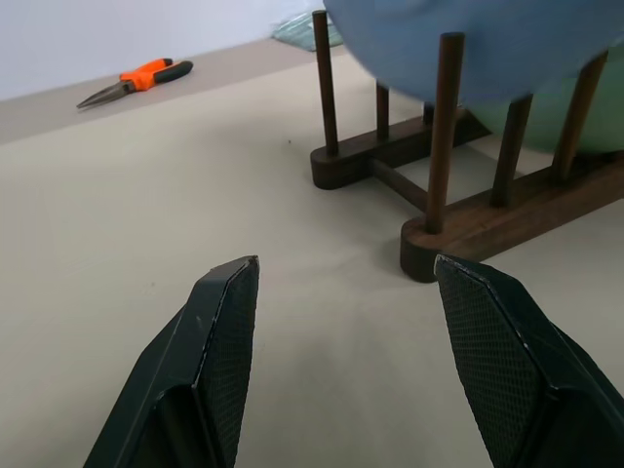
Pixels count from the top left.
- pixel [506, 408] depth from viewpoint: 0.069 meters
- range to pixel [381, 413]: 0.118 meters
- distance from camera to pixel [398, 356]: 0.138 meters
- pixel [466, 18] z distance from camera: 0.126 meters
- farther from camera (pixel [327, 366] vs pixel [525, 238]): Pixel [525, 238]
- measured depth of pixel [477, 368]: 0.081 meters
